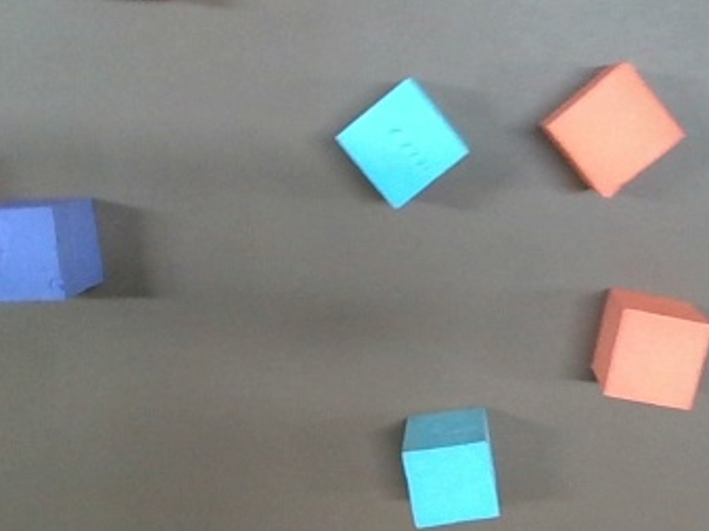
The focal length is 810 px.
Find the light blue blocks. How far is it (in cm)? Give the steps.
Location: (450, 467)
Edges: (441, 412), (457, 524)
Span in the image = sqrt((457 - 441)^2 + (524 - 412)^2) = 113 px
True span ≈ 8.0 cm
Distance = focal length * true span / span in the image = 810 * 8.0 / 113 = 57.3 cm
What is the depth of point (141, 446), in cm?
61.7
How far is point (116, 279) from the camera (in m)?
0.588
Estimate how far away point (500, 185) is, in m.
0.569
